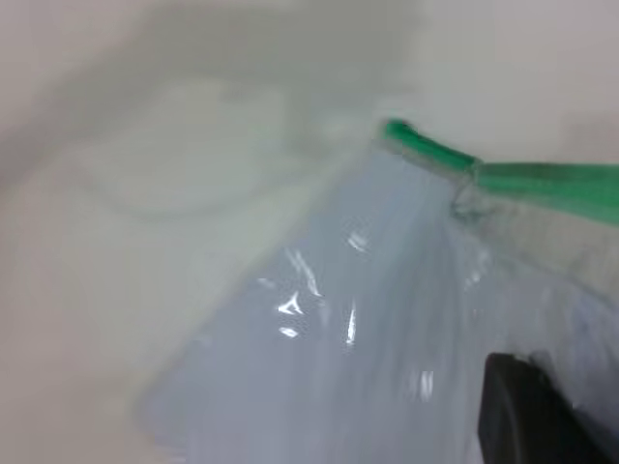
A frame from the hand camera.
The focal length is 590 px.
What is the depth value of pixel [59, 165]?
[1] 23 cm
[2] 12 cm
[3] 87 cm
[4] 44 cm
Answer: [4]
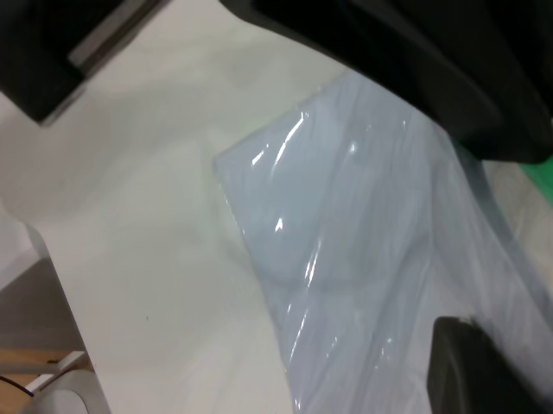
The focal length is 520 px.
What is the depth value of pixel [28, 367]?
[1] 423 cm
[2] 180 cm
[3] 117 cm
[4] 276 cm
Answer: [3]
